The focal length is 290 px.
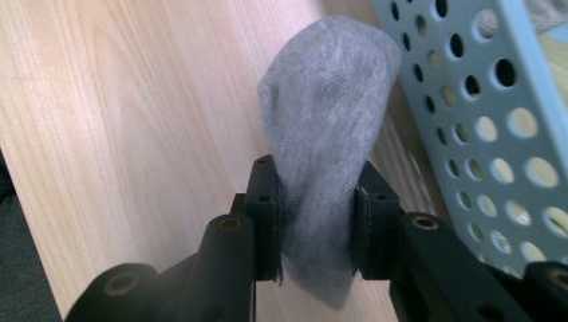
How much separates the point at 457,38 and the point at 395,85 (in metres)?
0.053

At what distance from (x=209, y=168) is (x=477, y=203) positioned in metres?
0.125

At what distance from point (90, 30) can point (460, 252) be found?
0.193m

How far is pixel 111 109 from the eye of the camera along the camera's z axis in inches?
6.12

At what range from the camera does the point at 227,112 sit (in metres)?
0.155

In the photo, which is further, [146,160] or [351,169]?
[146,160]

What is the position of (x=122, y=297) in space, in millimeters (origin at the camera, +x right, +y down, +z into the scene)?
(-30, 25, 53)

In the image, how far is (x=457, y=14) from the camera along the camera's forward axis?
9.2cm

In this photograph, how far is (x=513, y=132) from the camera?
8.6 centimetres

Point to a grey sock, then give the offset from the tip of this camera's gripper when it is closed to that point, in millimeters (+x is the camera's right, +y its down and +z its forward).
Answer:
(322,134), offset (2, -14, -27)

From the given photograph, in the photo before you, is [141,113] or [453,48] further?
[141,113]

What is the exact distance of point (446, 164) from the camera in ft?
0.439

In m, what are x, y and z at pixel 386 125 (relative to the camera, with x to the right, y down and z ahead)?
(0.054, -0.019, 0.153)

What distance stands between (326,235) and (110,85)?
141mm

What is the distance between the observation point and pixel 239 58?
0.510 ft

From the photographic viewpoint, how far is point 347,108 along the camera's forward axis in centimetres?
8.3

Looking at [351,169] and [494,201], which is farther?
[494,201]

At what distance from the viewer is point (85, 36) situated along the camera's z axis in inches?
6.16
